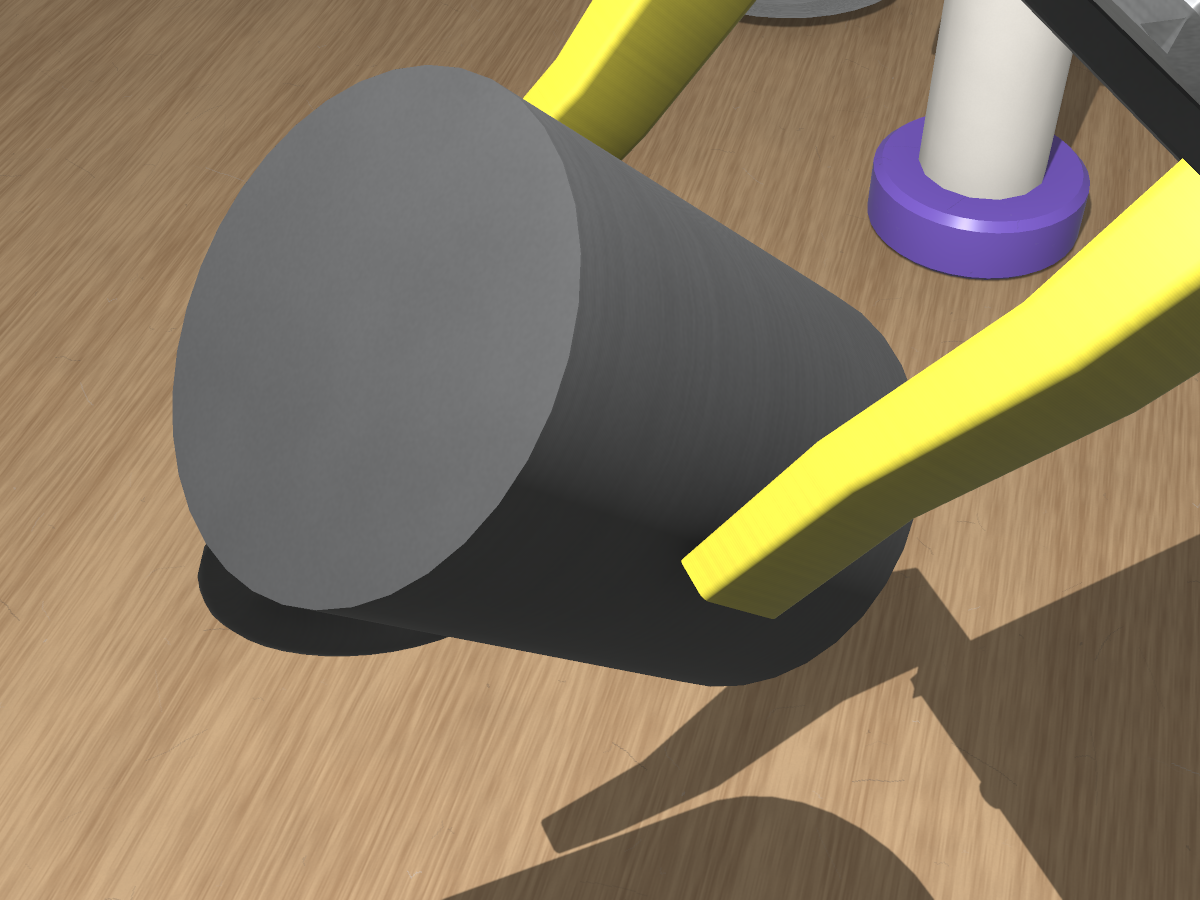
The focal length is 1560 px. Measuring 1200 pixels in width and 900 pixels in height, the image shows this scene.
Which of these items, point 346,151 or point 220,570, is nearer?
point 346,151

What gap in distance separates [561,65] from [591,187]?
0.201 ft

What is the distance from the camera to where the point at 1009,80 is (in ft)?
2.355

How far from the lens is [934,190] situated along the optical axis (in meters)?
0.768

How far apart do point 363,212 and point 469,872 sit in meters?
0.366

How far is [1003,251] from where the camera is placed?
75.6 centimetres

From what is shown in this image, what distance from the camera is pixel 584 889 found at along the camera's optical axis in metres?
0.529

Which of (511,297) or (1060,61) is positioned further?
(1060,61)

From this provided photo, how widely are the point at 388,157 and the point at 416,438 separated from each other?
0.042 meters

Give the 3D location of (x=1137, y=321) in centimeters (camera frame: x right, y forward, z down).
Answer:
(6.3, 18.3, -1.5)

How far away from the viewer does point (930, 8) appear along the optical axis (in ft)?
3.193

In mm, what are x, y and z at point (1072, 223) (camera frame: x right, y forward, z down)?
(232, 766, -111)

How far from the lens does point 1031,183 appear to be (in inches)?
30.07

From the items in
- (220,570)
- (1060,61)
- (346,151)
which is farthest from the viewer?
(1060,61)

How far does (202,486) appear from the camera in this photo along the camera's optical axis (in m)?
0.222

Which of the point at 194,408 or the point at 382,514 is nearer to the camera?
the point at 382,514

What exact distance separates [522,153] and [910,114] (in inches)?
28.58

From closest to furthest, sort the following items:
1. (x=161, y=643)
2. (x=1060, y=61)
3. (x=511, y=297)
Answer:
1. (x=511, y=297)
2. (x=161, y=643)
3. (x=1060, y=61)

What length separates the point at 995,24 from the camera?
0.701 meters

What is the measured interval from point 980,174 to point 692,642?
1.850 feet

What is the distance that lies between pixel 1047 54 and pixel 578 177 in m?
0.574

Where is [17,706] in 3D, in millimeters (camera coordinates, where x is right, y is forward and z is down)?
(-219, 586, 96)

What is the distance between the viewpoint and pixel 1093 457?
68.1 cm
